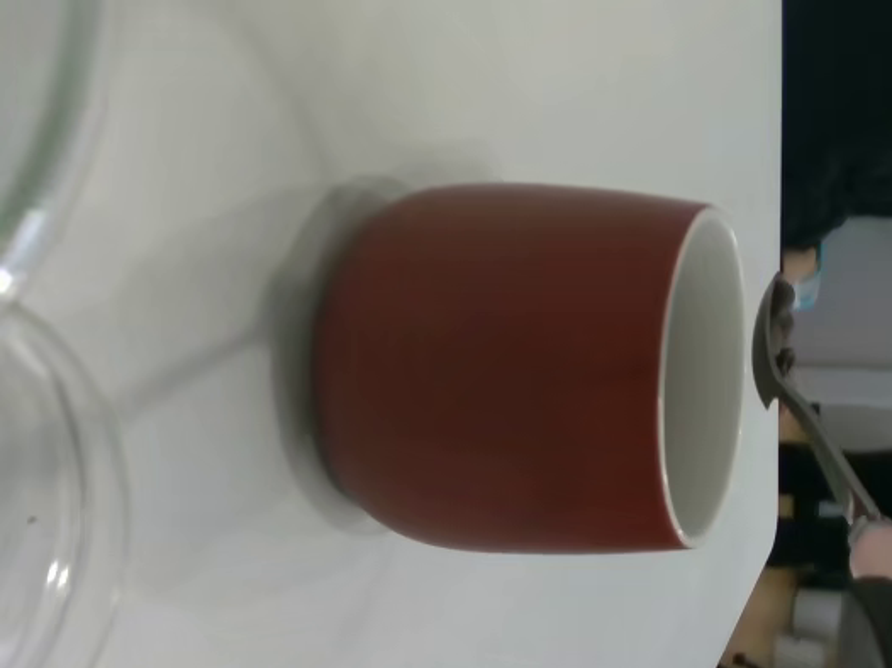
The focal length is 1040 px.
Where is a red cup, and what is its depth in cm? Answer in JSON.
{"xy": [507, 363], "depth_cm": 21.7}
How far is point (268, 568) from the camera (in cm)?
24.2
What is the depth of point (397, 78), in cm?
28.1
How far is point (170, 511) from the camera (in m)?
0.212
